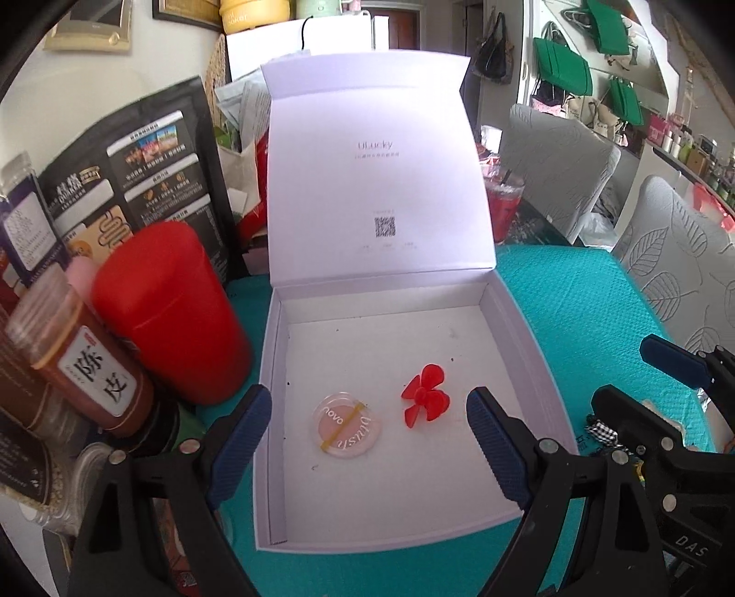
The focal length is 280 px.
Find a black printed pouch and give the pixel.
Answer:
[138, 170]

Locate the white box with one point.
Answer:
(271,413)

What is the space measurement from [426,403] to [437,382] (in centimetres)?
2.0

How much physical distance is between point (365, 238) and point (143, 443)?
10.01 inches

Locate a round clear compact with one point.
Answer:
[347, 430]

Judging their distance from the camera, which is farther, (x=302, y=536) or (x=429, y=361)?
(x=429, y=361)

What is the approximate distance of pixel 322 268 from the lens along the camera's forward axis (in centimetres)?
25.5

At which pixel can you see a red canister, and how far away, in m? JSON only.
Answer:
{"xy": [170, 312], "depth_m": 0.155}

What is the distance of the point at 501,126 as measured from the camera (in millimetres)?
1558

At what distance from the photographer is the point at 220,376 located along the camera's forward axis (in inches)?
8.59

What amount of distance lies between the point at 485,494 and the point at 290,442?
0.167 metres

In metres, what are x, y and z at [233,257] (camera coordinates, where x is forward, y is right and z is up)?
(0.321, -0.165, 0.066)

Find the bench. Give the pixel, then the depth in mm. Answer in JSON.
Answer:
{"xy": [574, 284], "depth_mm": 316}

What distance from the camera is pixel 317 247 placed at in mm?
254

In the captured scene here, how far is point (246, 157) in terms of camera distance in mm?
306

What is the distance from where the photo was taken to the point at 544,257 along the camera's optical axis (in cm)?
34.6

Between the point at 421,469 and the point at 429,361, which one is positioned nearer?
the point at 421,469

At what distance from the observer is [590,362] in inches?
9.61

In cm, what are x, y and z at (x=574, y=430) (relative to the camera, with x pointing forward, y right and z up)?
(19.9, 20.2, -11.7)

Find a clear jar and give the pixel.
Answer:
(77, 358)

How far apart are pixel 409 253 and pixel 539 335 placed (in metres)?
0.176

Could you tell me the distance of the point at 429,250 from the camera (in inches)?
10.18

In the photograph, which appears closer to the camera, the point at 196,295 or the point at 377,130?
the point at 196,295
